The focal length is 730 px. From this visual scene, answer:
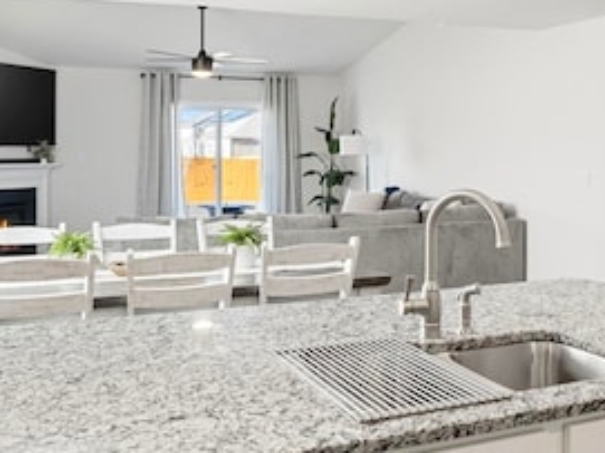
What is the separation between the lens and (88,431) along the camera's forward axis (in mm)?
1247

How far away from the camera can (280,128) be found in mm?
9623

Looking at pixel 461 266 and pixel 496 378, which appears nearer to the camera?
pixel 496 378

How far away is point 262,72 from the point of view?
9.43m

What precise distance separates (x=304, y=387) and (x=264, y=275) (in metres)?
1.77

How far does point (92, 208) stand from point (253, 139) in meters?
2.27

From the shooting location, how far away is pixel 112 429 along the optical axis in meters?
1.25

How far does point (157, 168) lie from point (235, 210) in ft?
4.09

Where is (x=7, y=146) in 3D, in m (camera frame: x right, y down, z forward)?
(-3.12, -0.87, 7.81)

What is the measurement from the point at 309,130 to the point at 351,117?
0.61 m

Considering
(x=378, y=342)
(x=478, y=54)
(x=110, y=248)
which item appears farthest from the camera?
(x=478, y=54)

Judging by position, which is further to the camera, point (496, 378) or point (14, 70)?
point (14, 70)

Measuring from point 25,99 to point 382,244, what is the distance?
446 cm

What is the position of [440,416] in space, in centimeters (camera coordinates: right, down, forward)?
(24, 32, 129)

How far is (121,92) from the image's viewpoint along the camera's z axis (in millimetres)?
8949

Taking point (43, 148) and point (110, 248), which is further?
point (43, 148)

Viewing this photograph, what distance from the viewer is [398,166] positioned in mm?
8608

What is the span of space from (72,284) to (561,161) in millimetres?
4254

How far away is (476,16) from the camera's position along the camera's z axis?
5.21 meters

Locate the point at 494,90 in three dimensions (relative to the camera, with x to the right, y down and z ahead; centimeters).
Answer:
(184, -131, 678)

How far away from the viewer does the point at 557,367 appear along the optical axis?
1858 millimetres

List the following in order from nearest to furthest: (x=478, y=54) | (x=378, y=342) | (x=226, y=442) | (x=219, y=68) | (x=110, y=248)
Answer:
(x=226, y=442)
(x=378, y=342)
(x=110, y=248)
(x=478, y=54)
(x=219, y=68)

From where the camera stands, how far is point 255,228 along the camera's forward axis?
148 inches
